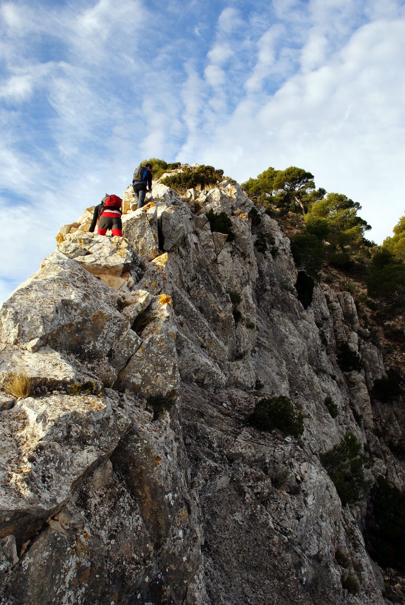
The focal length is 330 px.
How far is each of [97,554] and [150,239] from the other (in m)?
11.4

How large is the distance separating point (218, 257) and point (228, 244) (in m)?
1.52

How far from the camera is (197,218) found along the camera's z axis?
20656 millimetres

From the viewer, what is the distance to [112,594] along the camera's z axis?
201 inches

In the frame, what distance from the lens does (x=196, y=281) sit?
54.7 ft

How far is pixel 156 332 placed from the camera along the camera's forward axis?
8305 mm

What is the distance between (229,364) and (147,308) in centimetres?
745

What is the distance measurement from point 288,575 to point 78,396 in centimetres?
680

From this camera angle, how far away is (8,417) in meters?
5.13

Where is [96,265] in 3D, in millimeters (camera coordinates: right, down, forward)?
(-3344, -1152, 10375)

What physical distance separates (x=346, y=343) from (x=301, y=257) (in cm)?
966

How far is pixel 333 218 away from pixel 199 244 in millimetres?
40254

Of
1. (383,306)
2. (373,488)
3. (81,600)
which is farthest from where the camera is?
(383,306)

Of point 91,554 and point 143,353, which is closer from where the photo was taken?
point 91,554

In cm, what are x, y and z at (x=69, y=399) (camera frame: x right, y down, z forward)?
(-230, 168, 571)

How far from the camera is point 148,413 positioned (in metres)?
7.17

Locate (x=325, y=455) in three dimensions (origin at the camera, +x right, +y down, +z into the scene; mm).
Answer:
(6207, 7727, 16656)

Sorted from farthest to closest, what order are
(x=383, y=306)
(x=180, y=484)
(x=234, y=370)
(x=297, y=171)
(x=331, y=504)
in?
(x=297, y=171), (x=383, y=306), (x=234, y=370), (x=331, y=504), (x=180, y=484)

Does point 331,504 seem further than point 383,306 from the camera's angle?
No

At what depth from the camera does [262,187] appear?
2318 inches

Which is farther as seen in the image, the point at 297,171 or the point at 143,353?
the point at 297,171

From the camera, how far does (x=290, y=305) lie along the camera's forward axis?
2589 cm

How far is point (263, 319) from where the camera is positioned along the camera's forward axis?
73.4 ft
